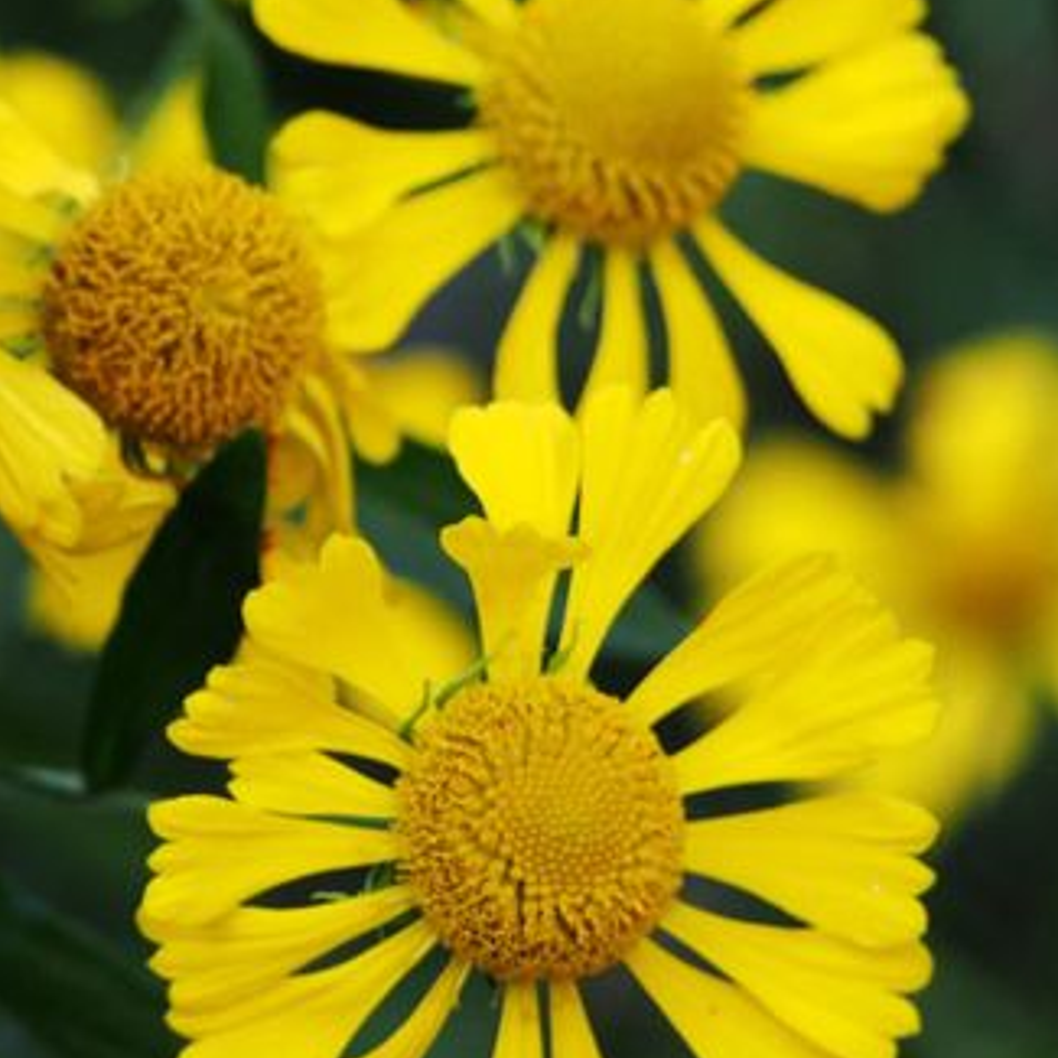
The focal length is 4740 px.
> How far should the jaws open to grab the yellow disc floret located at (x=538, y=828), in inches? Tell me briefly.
The real-world width of the yellow disc floret located at (x=538, y=828) is close to 0.6 inches.
